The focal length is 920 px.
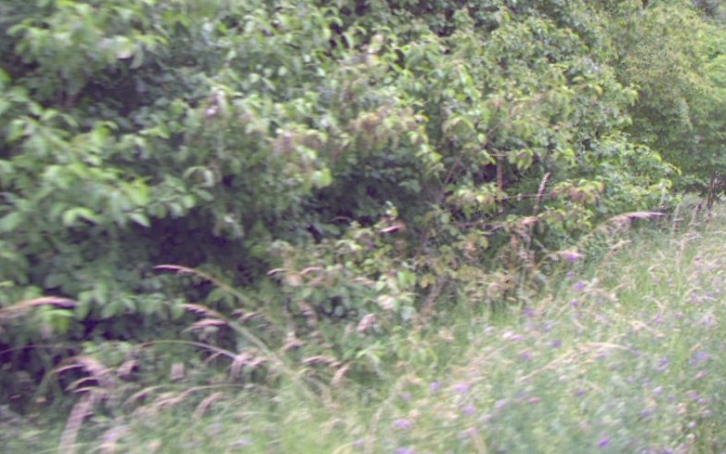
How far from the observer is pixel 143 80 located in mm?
4606

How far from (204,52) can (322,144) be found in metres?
0.79

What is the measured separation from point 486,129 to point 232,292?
2228 mm

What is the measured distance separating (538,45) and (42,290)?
4794 mm

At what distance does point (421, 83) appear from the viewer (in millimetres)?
5814

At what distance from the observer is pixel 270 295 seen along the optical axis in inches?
200

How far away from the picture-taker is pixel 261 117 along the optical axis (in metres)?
4.29

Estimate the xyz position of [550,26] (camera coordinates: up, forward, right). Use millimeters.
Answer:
(1629, 8008, 1542)

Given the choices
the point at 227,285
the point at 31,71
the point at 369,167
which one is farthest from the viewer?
the point at 369,167

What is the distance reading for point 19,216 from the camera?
3367 millimetres

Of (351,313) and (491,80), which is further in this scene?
(351,313)

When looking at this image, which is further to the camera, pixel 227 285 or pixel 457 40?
pixel 457 40

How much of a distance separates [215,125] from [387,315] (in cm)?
319

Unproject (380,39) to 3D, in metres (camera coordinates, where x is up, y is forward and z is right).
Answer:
(1.08, 5.56, 0.09)

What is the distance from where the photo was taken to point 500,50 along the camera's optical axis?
6.71 metres

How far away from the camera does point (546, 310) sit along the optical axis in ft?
25.7

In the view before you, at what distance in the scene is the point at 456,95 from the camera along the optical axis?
19.3ft

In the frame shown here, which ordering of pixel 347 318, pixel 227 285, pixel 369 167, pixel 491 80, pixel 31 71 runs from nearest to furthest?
pixel 31 71 < pixel 227 285 < pixel 369 167 < pixel 491 80 < pixel 347 318

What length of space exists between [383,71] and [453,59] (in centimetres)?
52

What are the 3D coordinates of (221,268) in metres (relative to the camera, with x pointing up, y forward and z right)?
(-0.22, 4.97, -0.78)

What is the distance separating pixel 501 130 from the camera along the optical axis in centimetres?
626

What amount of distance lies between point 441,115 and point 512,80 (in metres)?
0.80

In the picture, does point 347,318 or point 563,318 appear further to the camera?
point 347,318
